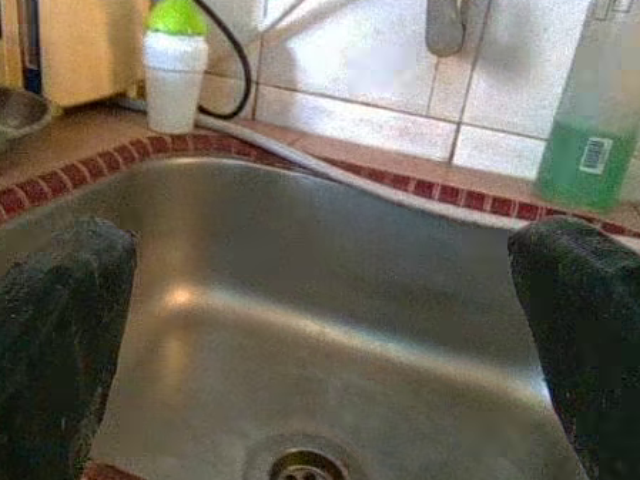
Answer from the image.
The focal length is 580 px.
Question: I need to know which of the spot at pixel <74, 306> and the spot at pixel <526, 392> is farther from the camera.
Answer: the spot at pixel <526, 392>

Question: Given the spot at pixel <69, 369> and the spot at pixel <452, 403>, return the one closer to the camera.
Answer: the spot at pixel <69, 369>

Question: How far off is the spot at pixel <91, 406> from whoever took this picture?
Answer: roughly 0.080m

